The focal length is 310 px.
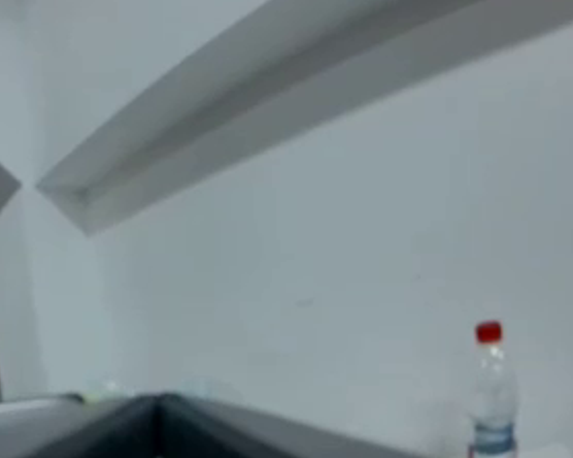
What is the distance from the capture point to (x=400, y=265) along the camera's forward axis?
0.508m

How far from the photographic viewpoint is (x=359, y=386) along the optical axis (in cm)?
50.8

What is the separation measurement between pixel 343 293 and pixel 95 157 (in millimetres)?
612

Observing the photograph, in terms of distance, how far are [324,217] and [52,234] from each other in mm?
660

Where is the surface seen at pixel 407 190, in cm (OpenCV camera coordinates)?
(18.7, -5.8, 51.1)

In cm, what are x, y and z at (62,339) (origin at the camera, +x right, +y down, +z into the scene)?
(-51.5, 27.2, 58.3)

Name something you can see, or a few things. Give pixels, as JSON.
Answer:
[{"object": "bottle", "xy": [493, 405]}]

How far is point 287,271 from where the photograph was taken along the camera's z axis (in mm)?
563

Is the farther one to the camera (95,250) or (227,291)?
(95,250)

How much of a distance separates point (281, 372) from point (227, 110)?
1.686 ft

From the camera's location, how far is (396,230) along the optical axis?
0.513 m

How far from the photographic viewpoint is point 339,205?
0.542 metres

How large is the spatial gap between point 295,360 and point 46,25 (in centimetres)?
112.9

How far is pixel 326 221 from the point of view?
0.548 m

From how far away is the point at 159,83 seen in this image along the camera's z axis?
0.499 metres

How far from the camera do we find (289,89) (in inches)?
22.80

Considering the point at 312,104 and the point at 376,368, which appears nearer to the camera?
the point at 376,368

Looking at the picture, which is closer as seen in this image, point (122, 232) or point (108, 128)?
point (108, 128)
